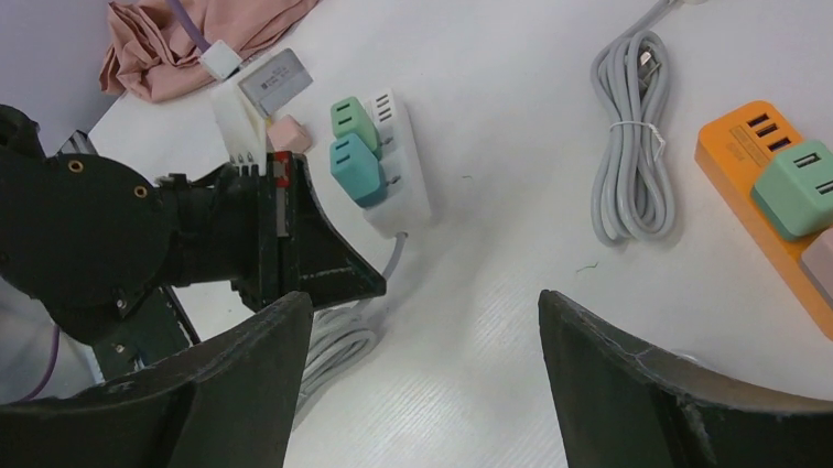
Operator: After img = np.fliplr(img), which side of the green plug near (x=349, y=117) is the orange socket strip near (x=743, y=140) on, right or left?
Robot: left
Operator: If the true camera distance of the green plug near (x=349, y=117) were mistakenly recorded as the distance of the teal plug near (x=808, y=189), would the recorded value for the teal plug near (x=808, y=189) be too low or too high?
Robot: too high
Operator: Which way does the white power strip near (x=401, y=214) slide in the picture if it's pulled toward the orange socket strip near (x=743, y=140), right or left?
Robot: right
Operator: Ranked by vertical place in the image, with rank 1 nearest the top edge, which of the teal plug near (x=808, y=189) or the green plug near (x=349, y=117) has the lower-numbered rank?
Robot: the green plug
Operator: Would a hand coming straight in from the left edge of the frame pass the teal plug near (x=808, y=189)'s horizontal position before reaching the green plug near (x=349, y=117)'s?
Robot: no
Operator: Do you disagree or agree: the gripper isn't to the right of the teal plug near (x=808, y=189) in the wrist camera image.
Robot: agree
